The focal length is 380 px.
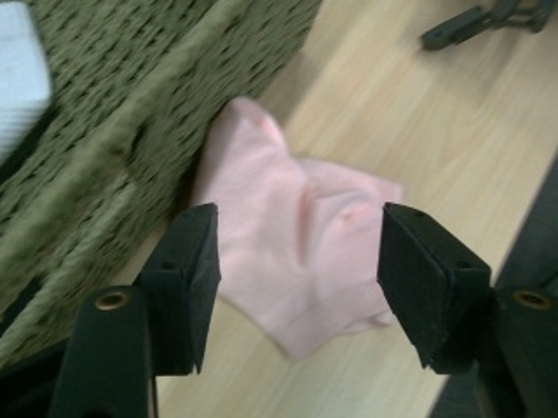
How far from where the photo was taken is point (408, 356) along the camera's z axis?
228mm

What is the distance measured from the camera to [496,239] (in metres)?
0.26

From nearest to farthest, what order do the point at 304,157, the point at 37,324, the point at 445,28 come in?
the point at 37,324
the point at 304,157
the point at 445,28

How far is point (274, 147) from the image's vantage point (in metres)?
0.18

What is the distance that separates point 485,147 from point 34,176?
28.8cm

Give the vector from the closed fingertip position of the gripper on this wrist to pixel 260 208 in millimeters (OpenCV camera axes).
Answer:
(-14, -8, 80)

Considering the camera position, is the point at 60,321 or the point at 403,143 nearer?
the point at 60,321

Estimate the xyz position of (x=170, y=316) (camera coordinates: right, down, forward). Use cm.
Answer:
(-2.1, 2.1, 7.2)

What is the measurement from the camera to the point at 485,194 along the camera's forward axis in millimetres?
266

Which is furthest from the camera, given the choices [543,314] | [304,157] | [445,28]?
[445,28]

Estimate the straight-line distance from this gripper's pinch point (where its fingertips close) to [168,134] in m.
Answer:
0.06

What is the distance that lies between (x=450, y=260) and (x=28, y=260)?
9.5cm

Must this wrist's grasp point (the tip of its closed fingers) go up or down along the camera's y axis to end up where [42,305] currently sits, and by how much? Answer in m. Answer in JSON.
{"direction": "down", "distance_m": 0.025}

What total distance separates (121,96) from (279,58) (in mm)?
92

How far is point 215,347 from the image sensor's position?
0.20 m

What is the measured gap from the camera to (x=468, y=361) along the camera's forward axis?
78 mm

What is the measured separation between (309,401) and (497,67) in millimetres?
275

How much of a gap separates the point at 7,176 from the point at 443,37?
0.28 meters

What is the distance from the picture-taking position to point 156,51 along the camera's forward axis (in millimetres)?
219

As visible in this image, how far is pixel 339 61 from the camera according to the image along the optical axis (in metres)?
0.26

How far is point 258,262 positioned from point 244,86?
0.09m

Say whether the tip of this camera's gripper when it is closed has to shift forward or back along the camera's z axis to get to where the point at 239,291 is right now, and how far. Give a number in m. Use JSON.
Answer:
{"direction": "forward", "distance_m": 0.094}

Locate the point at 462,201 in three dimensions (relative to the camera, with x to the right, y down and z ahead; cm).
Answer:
(12.4, -0.5, 26.0)

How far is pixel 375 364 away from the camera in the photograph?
222 mm

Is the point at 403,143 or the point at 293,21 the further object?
the point at 403,143

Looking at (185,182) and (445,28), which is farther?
(445,28)

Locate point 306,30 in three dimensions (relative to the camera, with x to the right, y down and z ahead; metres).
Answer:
(0.016, -0.108, 0.228)
